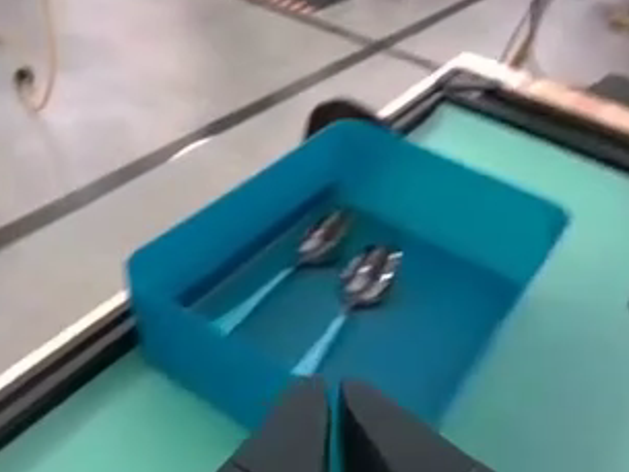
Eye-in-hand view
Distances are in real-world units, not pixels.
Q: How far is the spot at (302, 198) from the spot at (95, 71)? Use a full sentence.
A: The estimated distance from the spot at (95, 71) to the spot at (302, 198) is 234 centimetres.
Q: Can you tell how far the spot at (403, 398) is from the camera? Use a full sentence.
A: As far as I can tell, the spot at (403, 398) is 39 centimetres from the camera.
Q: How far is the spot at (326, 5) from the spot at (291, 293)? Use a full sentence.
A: The distance separating the spot at (326, 5) and the spot at (291, 293) is roughly 329 centimetres.
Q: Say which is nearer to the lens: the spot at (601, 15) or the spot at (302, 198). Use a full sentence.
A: Of the spot at (601, 15) and the spot at (302, 198), the camera is closer to the spot at (302, 198).
